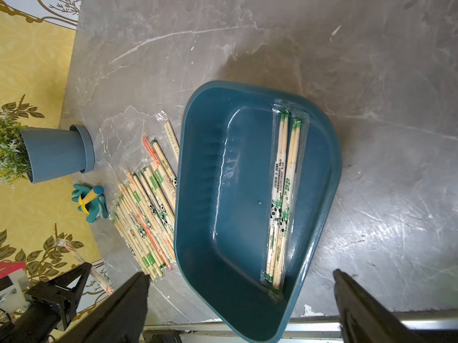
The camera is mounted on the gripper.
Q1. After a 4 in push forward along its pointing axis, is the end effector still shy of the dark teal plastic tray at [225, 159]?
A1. yes

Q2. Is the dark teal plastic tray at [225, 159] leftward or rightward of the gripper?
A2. left

